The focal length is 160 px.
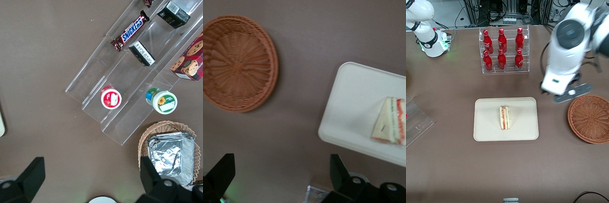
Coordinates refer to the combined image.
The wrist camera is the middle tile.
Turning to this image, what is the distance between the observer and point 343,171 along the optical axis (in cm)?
11.7

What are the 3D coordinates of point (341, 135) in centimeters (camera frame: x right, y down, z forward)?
(12.1, 11.2, 54.6)

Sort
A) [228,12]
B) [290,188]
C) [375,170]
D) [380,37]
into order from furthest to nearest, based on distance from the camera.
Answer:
1. [290,188]
2. [375,170]
3. [228,12]
4. [380,37]

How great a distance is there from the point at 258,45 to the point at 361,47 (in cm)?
31.2

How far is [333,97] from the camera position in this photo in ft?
1.73

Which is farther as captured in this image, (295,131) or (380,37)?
(295,131)

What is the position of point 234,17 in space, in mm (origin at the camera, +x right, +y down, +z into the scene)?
(-203, -244, 465)

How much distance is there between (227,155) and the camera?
13.7cm

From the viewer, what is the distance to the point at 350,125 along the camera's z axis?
21.12 inches

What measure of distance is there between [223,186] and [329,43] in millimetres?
468

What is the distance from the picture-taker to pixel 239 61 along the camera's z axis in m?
0.53

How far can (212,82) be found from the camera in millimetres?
548

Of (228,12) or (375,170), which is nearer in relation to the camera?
(228,12)

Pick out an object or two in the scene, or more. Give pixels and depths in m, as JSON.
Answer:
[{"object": "cream tray", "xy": [358, 97], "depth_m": 0.518}, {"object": "sandwich", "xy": [390, 121], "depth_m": 0.490}, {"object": "round reddish-brown basket", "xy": [234, 63], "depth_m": 0.534}]

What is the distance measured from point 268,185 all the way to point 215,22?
593 millimetres

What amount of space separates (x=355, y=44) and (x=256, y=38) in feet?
1.00

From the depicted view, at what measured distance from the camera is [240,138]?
23.44 inches

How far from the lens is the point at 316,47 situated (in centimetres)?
50.6
